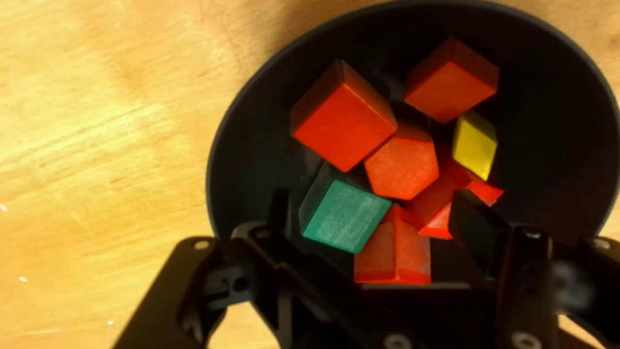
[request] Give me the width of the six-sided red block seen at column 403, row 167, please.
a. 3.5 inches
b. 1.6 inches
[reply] b.
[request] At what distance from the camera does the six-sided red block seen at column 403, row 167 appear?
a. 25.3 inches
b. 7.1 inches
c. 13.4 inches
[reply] b.
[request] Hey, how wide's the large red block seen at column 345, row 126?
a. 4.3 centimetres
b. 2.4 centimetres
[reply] a.
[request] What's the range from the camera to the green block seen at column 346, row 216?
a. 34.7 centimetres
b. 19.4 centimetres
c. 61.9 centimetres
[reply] b.
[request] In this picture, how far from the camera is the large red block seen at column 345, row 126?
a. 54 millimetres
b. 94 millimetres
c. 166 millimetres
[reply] c.
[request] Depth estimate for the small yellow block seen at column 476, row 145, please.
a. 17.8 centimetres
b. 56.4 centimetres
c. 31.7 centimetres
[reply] a.
